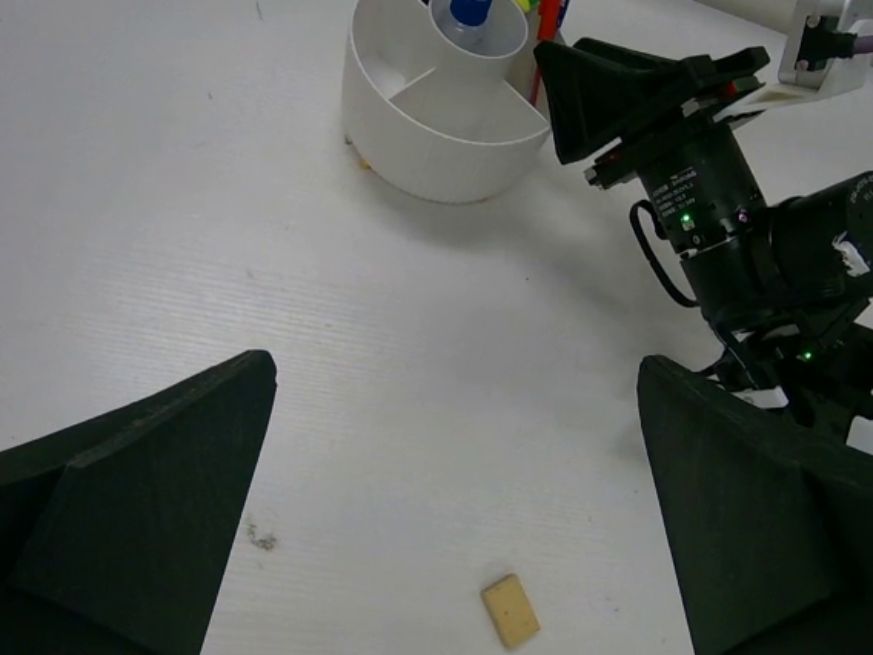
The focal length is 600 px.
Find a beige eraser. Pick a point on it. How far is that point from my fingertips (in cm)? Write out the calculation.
Where the fingertips would meet: at (452, 363), depth ~ 14.9 cm
Beige eraser: at (506, 601), depth ~ 33.9 cm
Ahead = object depth - fingertip depth = 33.9 - 14.9 = 19.0 cm
Right of the fingertips ~ 2.3 cm
Down from the fingertips ~ 15.7 cm
Total distance = sqrt(ahead**2 + right**2 + down**2) = sqrt(19.0**2 + 2.3**2 + 15.7**2) = 24.8 cm
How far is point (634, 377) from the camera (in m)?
0.43
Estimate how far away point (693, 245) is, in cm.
32.1
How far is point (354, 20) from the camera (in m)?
0.36
